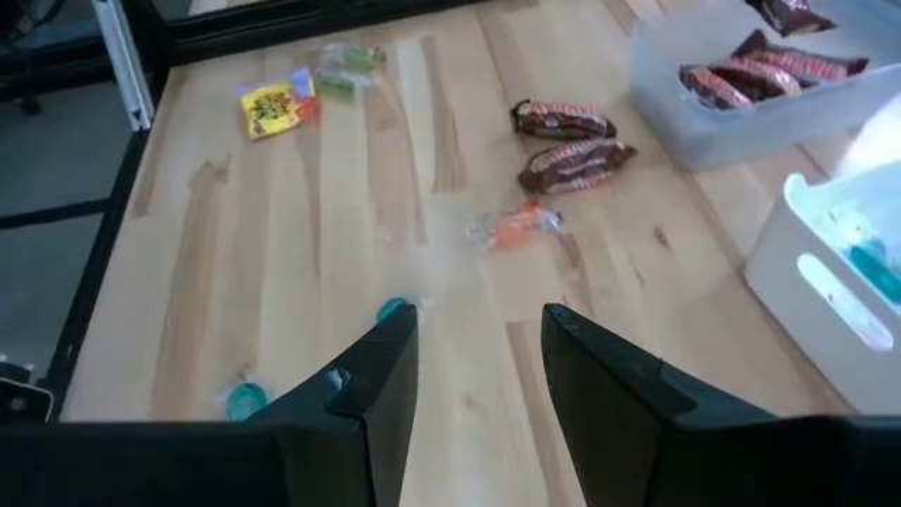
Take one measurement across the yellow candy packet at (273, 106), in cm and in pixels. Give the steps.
True size ≈ 7.5 cm
Opposite edges: (245, 115), (315, 93)
Size in the image = √((315 - 245)² + (115 - 93)²) = 73 px
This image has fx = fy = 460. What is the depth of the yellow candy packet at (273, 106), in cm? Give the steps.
Distance from the camera = focal length · true size / size in the image = 460 · 7.5 / 73 = 47.3 cm
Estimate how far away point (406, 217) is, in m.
0.379
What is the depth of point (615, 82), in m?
0.439
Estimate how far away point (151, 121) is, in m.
0.493
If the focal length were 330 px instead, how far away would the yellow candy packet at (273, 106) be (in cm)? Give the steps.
Distance from the camera = focal length · true size / size in the image = 330 · 7.5 / 73 = 33.9 cm
